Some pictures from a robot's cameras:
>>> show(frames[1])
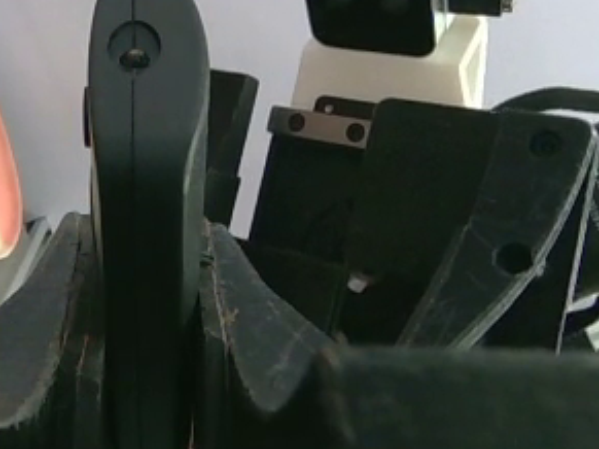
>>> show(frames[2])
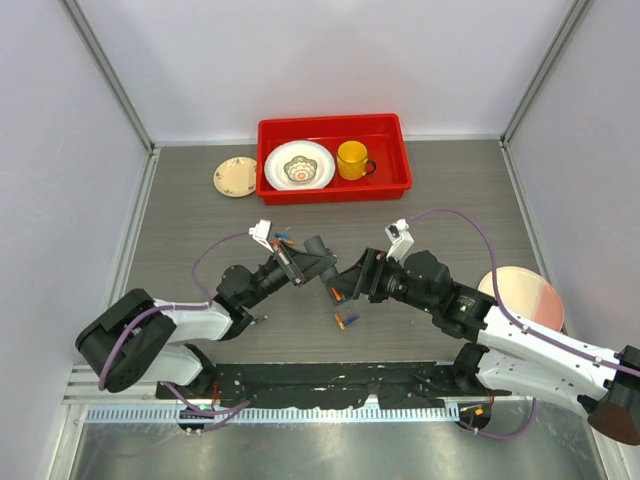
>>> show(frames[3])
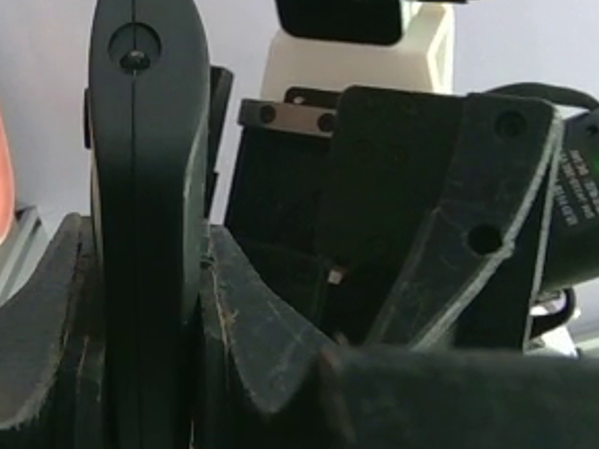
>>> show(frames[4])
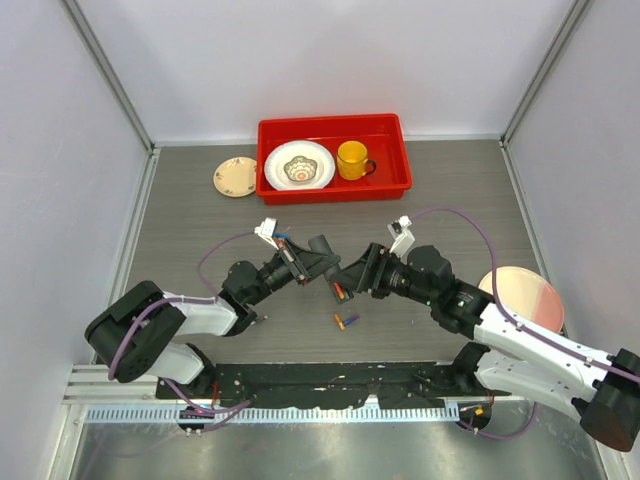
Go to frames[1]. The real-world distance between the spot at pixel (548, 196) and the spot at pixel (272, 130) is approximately 9.2 cm.
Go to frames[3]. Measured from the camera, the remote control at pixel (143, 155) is 8.7 cm away.
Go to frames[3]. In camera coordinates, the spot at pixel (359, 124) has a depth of 23.5 cm.
